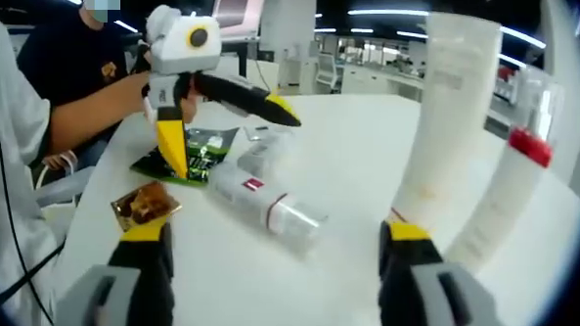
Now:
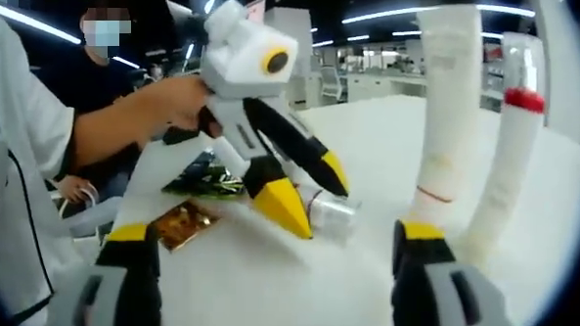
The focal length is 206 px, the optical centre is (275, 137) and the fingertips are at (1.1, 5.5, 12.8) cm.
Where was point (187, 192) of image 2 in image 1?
[154, 172]
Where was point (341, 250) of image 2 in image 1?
[299, 262]
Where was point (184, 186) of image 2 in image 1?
[152, 165]
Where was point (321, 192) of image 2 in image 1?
[286, 196]
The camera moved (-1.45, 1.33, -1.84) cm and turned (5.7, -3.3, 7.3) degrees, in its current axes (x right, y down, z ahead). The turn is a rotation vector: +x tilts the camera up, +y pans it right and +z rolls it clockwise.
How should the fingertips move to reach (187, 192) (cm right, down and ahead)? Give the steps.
In image 1: (154, 172)
Lens distortion: too large to triangulate
Depth by eye ≈ 24.0 cm
Right of the camera ≈ -11.2 cm
Down from the camera ≈ 7.0 cm
From the fingertips = (right, down, depth) − fingertips = (-11.2, 7.0, 24.0) − (1.1, 5.5, 12.8) = (-12.3, 1.5, 11.2) cm
Between the fingers? no
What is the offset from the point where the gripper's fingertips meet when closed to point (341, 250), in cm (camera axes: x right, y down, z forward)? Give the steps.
In image 1: (299, 262)
Lens distortion: large, but it mostly cancels out here
With the camera's turn undone = (299, 262) rotated by (-5.7, 3.3, -7.3) degrees = (332, 288)
Parallax in y = 288 − 250 = 38 px
Pixels from centre = 288 − 137 = 151 px
Depth = (focal length × move down − pixels from centre × move ahead) / parallax = (206 × 1.33 − 151 × (-1.84)) / 38 = (273.98 − (-277.84)) / 38 = 551.82 / 38 = 14.5 cm
Right of the camera ≈ 5.5 cm
Down from the camera ≈ 9.3 cm
From the fingertips = (right, down, depth) − fingertips = (5.5, 9.3, 14.5) − (1.1, 5.5, 12.8) = (4.4, 3.8, 1.7) cm
Between the fingers? no
